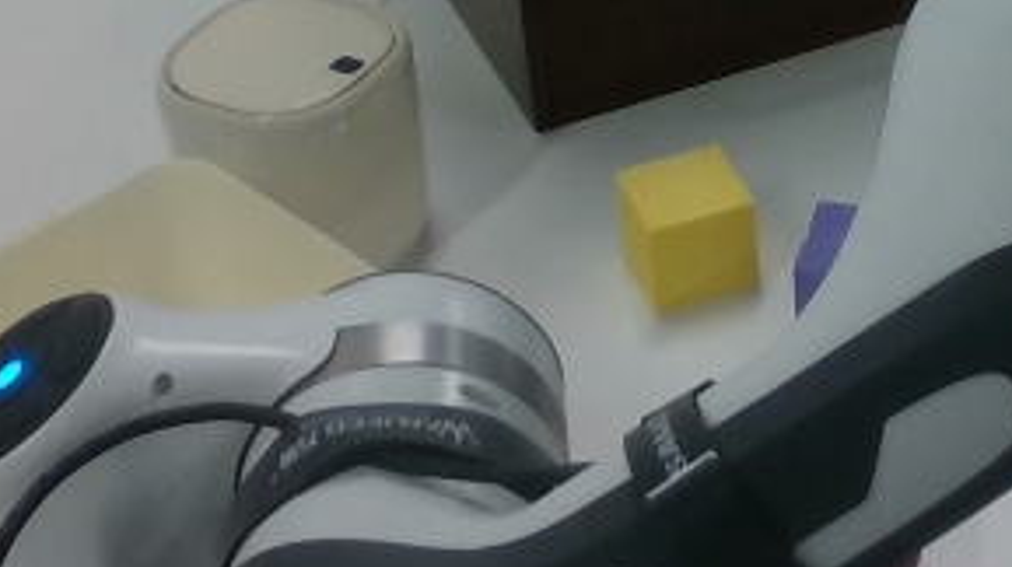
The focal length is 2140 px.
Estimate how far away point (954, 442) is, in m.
0.51
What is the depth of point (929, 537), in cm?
52.1
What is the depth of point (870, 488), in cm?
50.7
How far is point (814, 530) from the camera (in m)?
0.51
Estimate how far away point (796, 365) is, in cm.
51.0
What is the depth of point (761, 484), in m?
0.50
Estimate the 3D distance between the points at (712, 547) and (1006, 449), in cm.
7.5
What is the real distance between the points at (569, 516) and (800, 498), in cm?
5.6
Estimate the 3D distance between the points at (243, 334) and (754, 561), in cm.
17.1
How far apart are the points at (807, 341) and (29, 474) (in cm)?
21.6
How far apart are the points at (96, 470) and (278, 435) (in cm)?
4.9
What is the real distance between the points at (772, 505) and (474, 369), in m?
0.12
